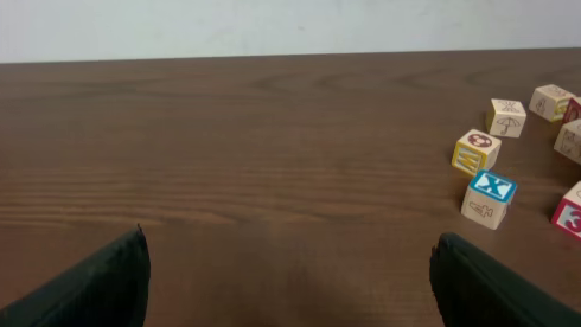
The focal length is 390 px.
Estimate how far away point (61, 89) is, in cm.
53.4
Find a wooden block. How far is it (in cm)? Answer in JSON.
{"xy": [505, 119], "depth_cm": 39.6}
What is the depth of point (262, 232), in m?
0.309
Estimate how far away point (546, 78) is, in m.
0.521
